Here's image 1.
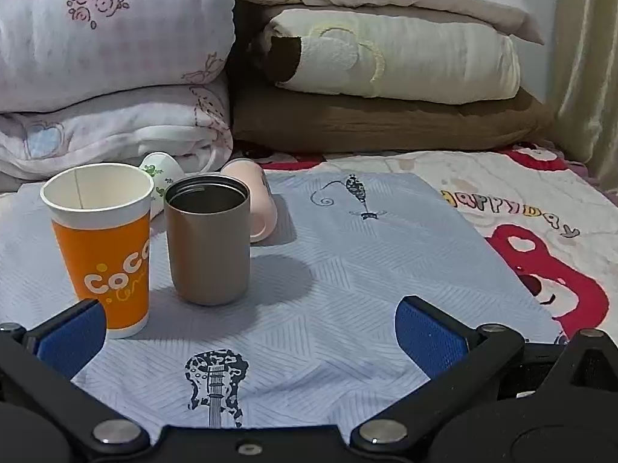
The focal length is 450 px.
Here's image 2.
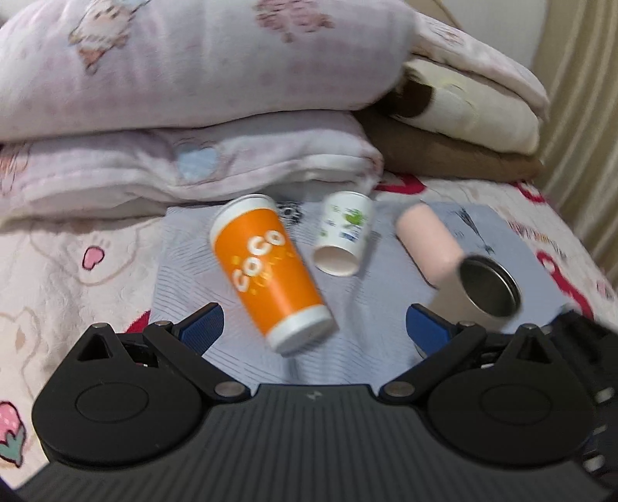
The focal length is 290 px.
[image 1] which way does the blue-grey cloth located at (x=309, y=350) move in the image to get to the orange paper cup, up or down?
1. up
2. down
1. up
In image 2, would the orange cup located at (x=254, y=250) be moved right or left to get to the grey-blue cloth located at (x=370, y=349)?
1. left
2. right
2. right
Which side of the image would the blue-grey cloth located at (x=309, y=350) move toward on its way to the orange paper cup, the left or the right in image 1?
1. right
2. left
2. left
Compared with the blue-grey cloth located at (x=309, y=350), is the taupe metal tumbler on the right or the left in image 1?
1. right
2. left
2. left
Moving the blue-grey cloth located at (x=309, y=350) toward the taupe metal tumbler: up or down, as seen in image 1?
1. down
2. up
2. up
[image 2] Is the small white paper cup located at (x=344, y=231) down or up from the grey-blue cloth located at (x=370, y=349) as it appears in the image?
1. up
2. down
1. up
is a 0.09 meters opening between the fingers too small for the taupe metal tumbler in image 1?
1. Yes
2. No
2. No
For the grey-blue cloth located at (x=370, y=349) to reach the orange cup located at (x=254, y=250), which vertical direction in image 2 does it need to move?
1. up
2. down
1. up
